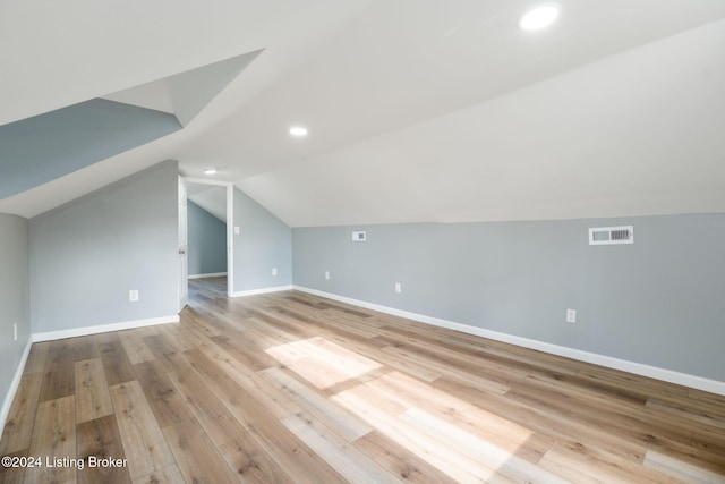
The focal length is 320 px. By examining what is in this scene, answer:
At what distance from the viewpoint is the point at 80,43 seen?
85 centimetres

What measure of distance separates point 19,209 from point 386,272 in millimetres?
3549

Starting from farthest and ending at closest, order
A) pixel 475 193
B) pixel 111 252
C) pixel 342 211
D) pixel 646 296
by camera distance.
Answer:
pixel 342 211
pixel 111 252
pixel 475 193
pixel 646 296

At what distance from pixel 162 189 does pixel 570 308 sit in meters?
4.44

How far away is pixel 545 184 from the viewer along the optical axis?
2529 mm

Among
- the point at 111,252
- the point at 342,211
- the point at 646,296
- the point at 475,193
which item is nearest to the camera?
the point at 646,296

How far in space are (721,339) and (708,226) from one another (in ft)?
2.44

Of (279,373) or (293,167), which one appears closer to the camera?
(279,373)

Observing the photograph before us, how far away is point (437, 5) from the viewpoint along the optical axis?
4.06 ft

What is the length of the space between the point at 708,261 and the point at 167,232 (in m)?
4.97

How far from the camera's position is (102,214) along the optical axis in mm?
3506

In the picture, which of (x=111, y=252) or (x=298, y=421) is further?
(x=111, y=252)

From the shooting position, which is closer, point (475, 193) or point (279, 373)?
point (279, 373)

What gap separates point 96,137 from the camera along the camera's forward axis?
2.26 metres

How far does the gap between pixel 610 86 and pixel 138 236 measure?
4445 millimetres

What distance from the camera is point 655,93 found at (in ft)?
5.49

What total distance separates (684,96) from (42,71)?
2.64 m

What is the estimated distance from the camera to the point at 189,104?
2.13 metres

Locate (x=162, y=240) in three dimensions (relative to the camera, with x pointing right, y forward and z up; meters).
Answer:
(-2.39, 3.85, 0.01)

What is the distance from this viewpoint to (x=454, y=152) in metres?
2.66

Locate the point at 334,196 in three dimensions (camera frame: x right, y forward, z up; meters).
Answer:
(-0.38, 4.37, 0.61)

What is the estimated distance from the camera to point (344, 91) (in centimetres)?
197

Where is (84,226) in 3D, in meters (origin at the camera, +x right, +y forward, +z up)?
(-2.95, 3.42, 0.17)
